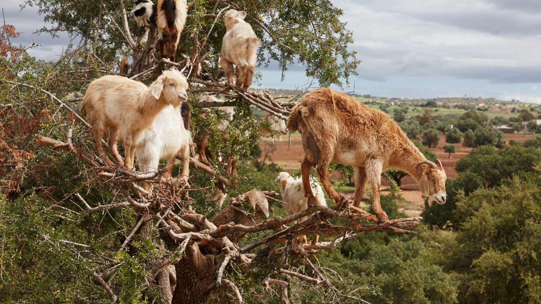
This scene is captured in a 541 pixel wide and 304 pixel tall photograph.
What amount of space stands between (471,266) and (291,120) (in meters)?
15.3

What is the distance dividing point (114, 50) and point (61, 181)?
12.7ft

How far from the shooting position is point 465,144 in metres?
62.0

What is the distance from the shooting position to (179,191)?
222 inches

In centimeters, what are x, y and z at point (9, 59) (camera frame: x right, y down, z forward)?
(-367, -130, 738)

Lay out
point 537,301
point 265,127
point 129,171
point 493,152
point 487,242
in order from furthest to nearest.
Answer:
1. point 493,152
2. point 487,242
3. point 537,301
4. point 265,127
5. point 129,171

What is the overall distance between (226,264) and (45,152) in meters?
2.92

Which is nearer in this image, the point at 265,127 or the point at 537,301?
the point at 265,127

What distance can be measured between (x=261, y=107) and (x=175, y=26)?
1810 mm

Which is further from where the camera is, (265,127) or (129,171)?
(265,127)

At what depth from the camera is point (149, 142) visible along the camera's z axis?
6352 millimetres

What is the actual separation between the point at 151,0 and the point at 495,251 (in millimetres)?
15026

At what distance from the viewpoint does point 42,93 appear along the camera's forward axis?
22.5ft

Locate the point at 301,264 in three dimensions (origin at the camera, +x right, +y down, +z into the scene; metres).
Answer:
(0.68, 2.45, 11.43)

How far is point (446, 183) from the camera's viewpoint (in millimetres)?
32500

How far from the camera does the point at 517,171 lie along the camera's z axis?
3194 centimetres

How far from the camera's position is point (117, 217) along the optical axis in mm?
7523

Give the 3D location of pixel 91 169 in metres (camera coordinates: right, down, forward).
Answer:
(-1.73, 0.17, 5.07)

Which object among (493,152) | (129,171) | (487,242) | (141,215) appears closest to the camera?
(129,171)

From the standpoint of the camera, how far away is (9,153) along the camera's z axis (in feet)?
21.3

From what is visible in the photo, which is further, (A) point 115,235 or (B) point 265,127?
(B) point 265,127

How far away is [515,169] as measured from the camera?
106 ft

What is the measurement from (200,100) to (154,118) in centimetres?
403
